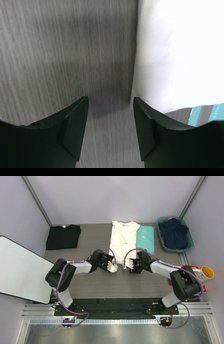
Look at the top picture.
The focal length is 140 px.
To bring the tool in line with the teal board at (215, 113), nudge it right.
